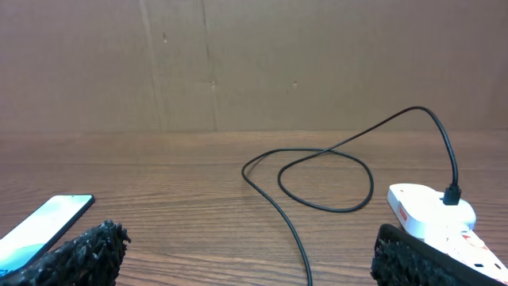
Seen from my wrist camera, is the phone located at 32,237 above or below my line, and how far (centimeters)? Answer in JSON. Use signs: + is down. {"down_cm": 18.8}
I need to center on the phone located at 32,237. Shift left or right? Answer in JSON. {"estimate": "left"}
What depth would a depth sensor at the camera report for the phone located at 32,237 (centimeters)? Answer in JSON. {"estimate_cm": 34.2}
